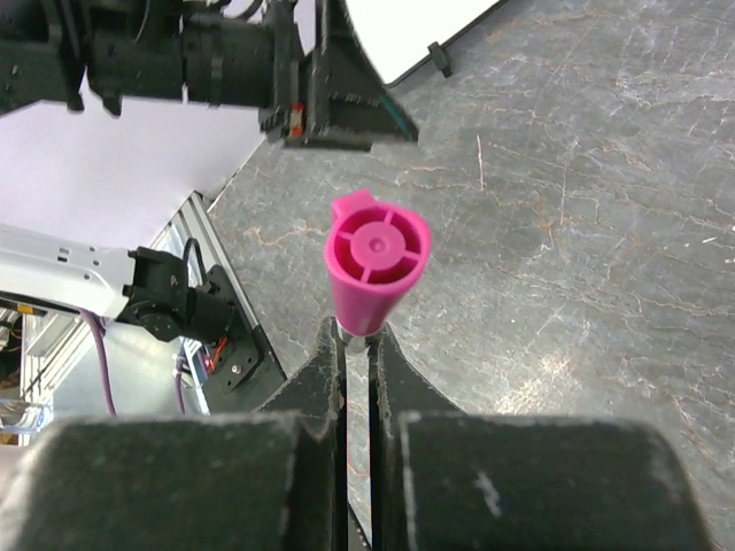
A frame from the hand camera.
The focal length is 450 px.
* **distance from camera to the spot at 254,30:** 29.1 centimeters
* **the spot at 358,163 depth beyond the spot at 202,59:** 28.3 centimeters
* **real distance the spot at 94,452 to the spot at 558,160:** 43.4 centimeters
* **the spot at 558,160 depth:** 40.3 centimeters
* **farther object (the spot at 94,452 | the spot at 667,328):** The spot at 667,328
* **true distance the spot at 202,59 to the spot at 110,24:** 5.2 centimeters
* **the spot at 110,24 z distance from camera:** 25.9 centimeters
